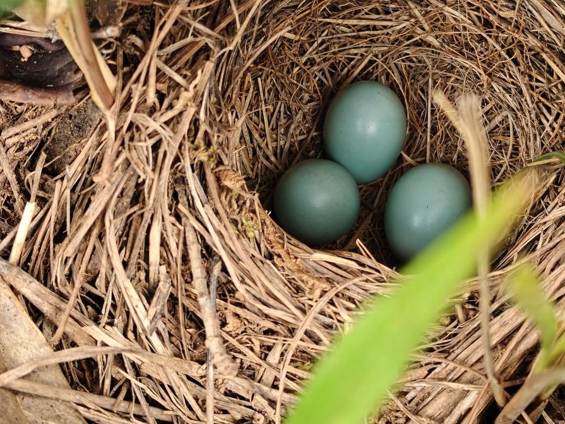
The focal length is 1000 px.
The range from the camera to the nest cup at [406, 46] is 10.1 in.
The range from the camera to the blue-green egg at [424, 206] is 9.2 in.
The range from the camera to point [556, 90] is 9.2 in.
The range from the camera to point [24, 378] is 7.5 in.
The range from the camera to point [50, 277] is 7.7 in.
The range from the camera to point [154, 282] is 7.7 in.
